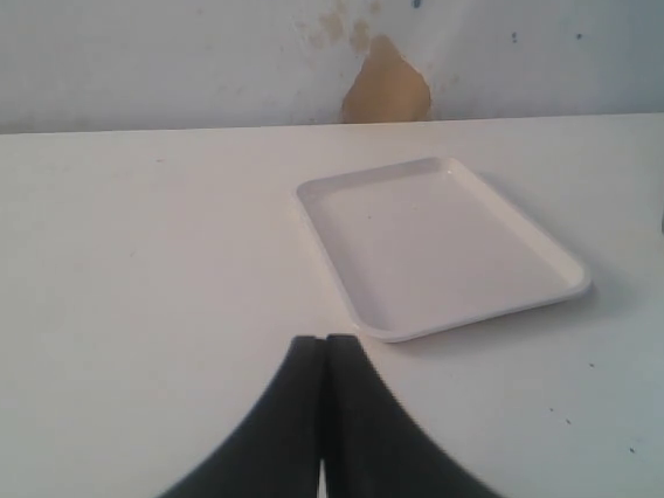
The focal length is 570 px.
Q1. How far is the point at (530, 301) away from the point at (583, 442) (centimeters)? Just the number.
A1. 10.8

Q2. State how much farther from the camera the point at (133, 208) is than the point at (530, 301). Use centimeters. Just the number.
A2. 15.5

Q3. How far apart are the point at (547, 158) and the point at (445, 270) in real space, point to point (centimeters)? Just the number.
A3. 24.5

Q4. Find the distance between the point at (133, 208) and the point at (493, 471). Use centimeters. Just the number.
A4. 40.9

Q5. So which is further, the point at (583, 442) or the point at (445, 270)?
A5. point at (445, 270)

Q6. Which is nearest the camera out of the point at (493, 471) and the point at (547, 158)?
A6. point at (493, 471)

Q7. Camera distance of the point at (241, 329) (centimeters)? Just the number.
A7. 41.5

